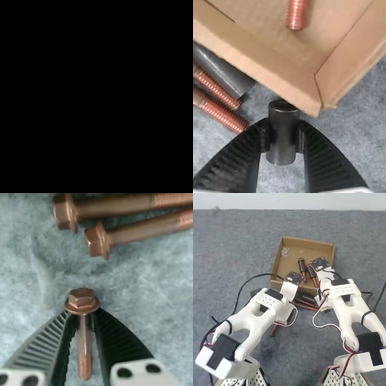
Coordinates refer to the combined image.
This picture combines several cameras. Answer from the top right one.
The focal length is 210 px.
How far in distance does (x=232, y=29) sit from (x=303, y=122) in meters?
0.06

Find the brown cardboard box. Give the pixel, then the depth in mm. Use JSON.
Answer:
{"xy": [258, 59], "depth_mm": 84}

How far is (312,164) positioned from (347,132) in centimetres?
5.1

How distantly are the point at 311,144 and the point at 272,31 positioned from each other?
0.205ft

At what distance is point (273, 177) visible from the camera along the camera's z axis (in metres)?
0.15

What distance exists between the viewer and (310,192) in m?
0.08

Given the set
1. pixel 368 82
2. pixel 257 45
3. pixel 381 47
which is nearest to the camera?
pixel 381 47

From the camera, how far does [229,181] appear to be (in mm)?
82

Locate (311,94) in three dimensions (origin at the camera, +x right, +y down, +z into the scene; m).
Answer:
(0.009, -0.001, 0.087)

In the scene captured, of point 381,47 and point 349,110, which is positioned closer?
point 381,47

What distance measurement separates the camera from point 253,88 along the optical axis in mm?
128

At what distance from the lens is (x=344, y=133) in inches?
5.49

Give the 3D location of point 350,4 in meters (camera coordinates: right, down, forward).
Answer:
(0.032, -0.047, 0.110)

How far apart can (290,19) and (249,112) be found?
6.1cm

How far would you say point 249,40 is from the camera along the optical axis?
0.10 m

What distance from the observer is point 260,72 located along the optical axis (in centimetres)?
7.9

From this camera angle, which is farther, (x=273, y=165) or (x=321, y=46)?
(x=273, y=165)

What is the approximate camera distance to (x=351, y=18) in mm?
112
